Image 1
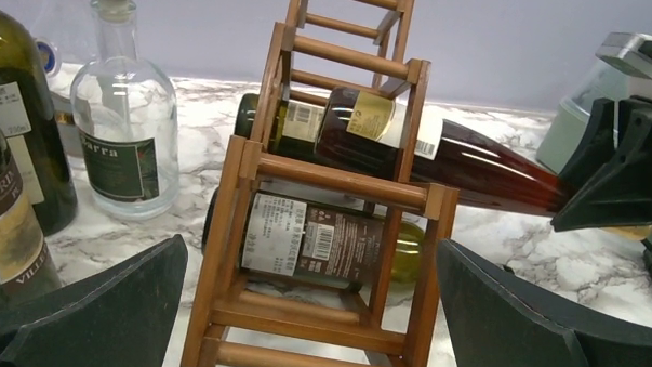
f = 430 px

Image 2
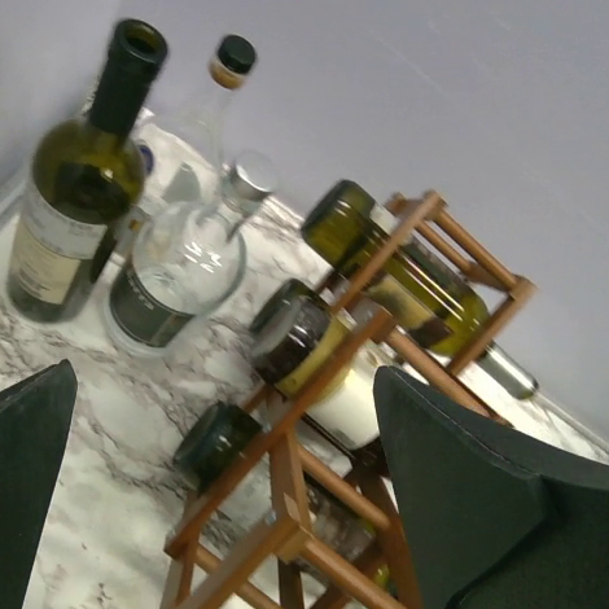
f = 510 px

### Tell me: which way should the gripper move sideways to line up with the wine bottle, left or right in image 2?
Right

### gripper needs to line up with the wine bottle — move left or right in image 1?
Left

